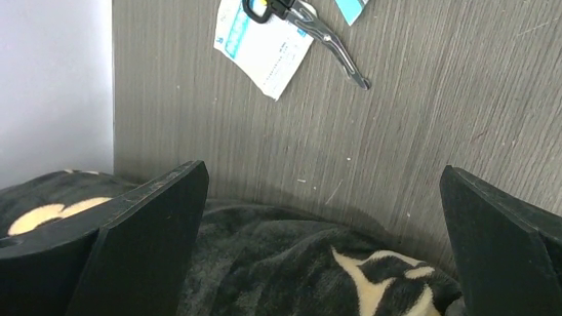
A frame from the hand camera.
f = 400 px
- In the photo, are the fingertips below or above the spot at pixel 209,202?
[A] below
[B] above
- [B]
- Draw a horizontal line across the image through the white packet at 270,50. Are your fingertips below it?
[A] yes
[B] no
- [A]
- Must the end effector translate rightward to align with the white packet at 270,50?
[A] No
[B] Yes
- [A]
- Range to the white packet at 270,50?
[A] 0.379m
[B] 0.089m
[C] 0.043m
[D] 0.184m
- [A]
